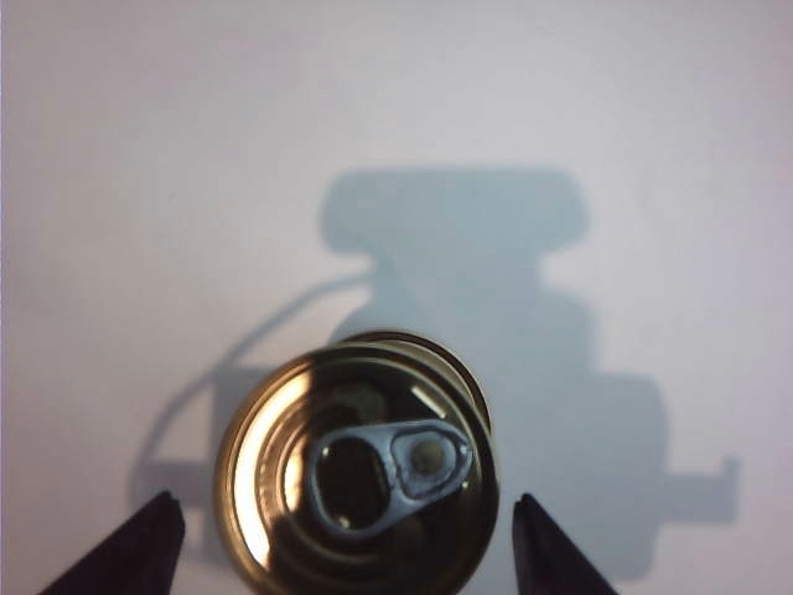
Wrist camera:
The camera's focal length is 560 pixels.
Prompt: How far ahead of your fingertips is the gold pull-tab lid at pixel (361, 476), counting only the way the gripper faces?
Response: 0.011 metres forward.

